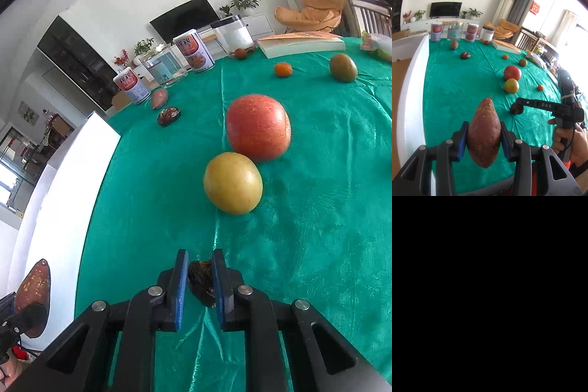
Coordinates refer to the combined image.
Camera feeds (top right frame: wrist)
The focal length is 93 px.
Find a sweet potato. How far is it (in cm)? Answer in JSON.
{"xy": [484, 132], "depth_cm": 9.1}
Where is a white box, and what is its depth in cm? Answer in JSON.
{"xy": [412, 93], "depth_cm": 13.1}
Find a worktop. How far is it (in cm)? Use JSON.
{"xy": [457, 84], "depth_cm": 27.7}
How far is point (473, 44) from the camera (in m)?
0.488
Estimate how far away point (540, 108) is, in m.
0.158
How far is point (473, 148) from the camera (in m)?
0.085
